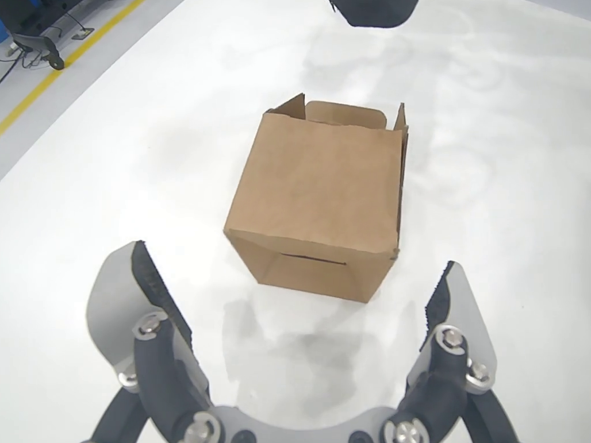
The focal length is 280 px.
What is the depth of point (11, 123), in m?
1.274
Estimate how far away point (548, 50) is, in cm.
31.2
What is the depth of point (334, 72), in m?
0.297
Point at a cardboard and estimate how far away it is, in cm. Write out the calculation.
Location: (315, 208)
Opposite edges: (237, 188), (400, 204)
Apparent size = √((400 - 237)² + (204 - 188)²) = 164 px
Real size ≈ 8.0 cm
Depth = focal length × real size / apparent size = 280 × 8.0 / 164 = 13.7 cm
